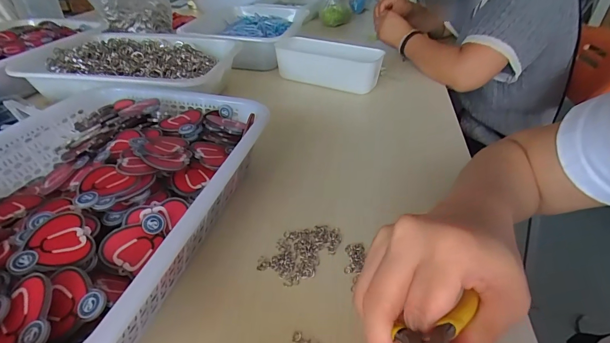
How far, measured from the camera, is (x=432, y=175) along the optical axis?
2.758 ft

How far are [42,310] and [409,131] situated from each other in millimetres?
702

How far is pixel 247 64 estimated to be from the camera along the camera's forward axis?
0.738 metres

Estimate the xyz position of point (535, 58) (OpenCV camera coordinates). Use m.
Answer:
(0.481, -0.236, 0.712)

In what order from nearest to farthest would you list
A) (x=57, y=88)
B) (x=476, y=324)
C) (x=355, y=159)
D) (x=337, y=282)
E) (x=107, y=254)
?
(x=476, y=324) → (x=107, y=254) → (x=337, y=282) → (x=57, y=88) → (x=355, y=159)

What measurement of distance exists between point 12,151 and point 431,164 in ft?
2.543

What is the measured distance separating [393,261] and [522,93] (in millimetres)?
793

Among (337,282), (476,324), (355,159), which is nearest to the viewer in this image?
(476,324)

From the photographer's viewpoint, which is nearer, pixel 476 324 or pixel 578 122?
pixel 476 324

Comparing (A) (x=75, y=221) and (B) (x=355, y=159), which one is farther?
(B) (x=355, y=159)

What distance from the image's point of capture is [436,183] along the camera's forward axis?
85.2 cm

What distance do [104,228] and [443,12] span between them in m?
0.999

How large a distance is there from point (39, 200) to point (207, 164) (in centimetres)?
16.2

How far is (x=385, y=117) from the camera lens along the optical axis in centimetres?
71.9

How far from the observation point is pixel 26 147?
1.258ft

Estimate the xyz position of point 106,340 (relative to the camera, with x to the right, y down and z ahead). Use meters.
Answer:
(-0.113, 0.096, 0.194)

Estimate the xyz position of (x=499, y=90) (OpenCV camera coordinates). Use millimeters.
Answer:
(447, -186, 784)

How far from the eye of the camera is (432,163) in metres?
0.826

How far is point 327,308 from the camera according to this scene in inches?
11.34

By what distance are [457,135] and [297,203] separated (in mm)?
410

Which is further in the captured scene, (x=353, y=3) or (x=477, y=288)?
(x=353, y=3)

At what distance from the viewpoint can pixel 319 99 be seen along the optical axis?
0.668 m

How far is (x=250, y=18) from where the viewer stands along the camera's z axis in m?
0.874
